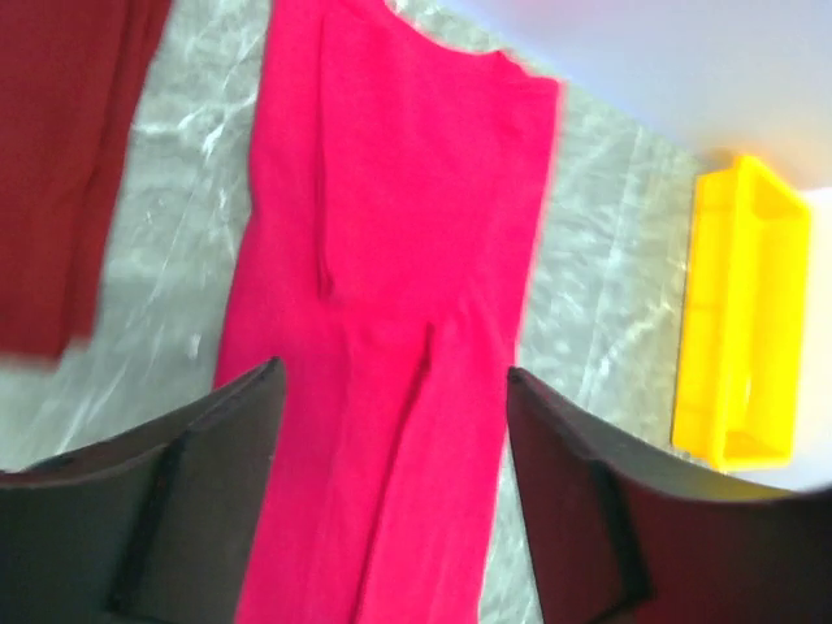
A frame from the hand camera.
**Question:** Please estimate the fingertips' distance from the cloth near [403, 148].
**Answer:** about 243 mm

